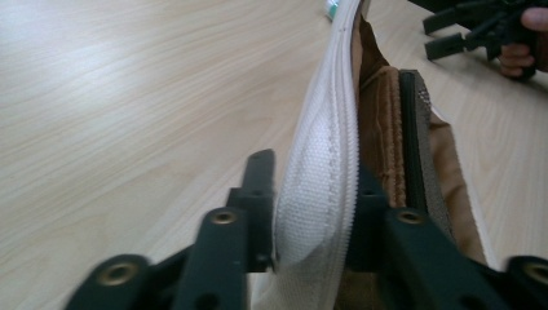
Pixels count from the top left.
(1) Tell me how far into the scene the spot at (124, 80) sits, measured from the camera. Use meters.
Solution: Its depth is about 0.226 meters.
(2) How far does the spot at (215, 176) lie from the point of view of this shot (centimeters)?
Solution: I'd estimate 19.0 centimeters.
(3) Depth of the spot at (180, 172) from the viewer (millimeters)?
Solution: 186 millimeters, roughly.
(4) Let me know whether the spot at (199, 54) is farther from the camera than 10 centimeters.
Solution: yes
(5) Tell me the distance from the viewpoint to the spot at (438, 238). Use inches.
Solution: Close to 2.5 inches.
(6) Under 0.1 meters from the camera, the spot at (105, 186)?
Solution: no
